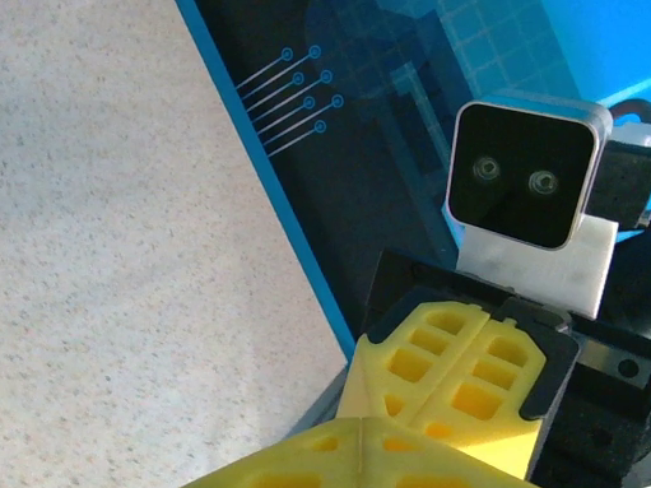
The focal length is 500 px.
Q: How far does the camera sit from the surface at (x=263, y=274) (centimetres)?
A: About 62.1 centimetres
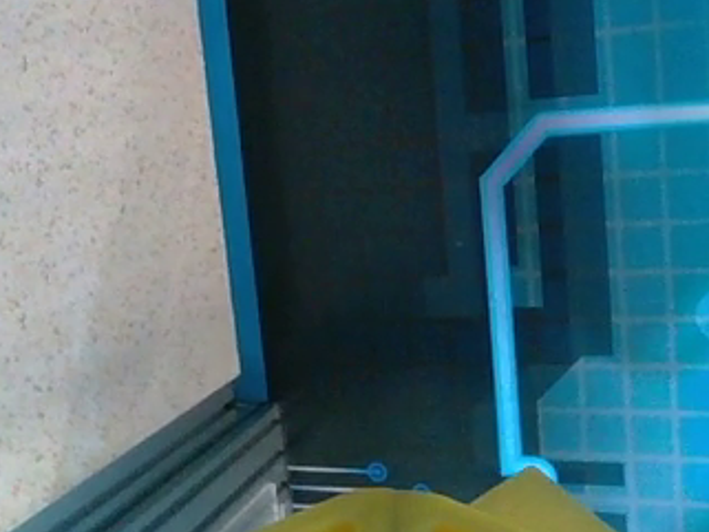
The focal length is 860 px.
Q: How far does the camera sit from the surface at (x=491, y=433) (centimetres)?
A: About 71.8 centimetres
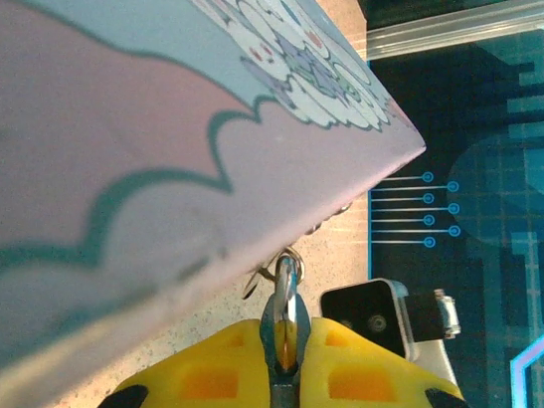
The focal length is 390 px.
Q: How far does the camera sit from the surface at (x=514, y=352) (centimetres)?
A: About 56.2 centimetres
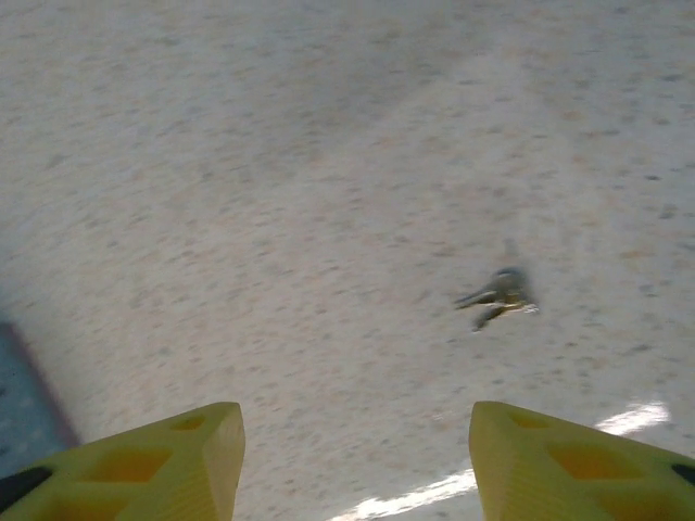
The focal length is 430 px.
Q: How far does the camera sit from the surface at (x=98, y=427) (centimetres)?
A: About 26.1 centimetres
